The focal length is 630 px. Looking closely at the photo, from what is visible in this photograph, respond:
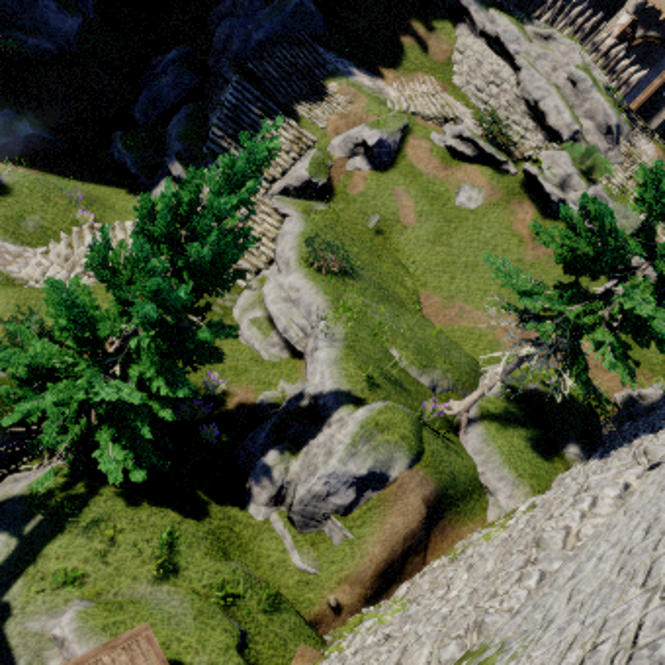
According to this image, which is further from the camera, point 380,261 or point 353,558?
point 380,261

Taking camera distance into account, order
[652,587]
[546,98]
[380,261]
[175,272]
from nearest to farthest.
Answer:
[652,587], [175,272], [380,261], [546,98]

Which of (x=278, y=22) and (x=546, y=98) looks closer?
(x=278, y=22)

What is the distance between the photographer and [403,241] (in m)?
23.8

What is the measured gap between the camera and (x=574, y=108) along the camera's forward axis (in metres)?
30.5

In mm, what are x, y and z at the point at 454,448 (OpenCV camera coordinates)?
(2818, 2725, 14531)

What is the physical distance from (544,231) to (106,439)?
10.5 metres

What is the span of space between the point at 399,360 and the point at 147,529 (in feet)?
25.5

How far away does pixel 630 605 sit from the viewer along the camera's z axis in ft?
15.6

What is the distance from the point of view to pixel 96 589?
35.5 ft

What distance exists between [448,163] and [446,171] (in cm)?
48

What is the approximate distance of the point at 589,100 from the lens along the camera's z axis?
30028mm

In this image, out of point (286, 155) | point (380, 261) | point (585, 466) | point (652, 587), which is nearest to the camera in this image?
point (652, 587)

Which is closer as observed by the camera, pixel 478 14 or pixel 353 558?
pixel 353 558

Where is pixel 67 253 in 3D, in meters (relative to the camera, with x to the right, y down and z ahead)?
(-7.98, -2.35, 18.68)

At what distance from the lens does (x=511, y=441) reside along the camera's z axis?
51.0ft

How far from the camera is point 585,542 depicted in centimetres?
948

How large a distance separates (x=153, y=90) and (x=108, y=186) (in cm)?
556

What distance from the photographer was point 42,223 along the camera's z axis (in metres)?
19.2

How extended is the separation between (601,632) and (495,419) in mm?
11923

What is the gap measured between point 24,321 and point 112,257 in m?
3.90

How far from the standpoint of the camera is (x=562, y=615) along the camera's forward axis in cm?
605

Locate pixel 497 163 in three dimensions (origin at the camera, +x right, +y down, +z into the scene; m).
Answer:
(6.69, -6.85, 25.79)
